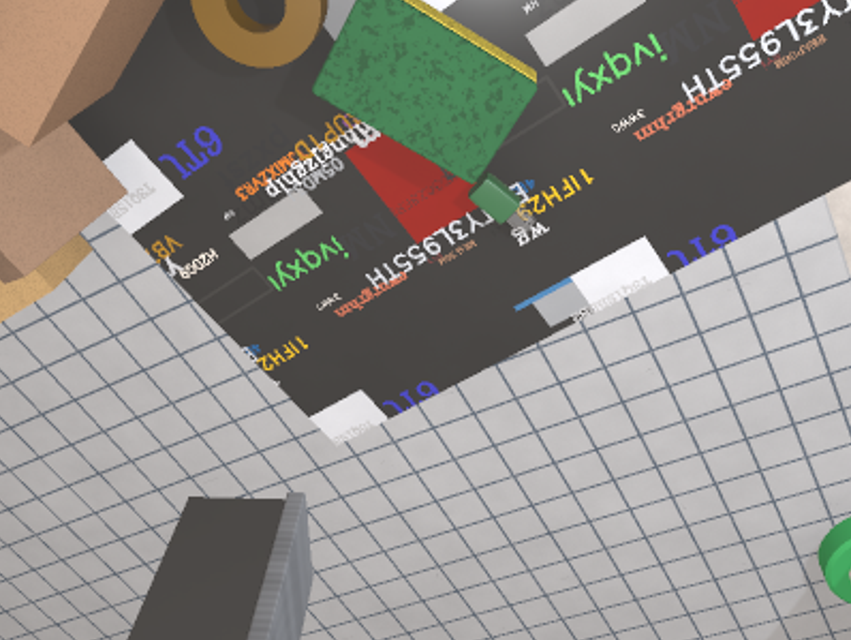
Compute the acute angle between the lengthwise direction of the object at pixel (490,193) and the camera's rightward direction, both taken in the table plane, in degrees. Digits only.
39
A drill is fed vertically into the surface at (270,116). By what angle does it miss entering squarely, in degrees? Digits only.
0
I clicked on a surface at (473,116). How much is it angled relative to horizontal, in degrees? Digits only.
0
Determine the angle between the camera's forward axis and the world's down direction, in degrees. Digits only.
34
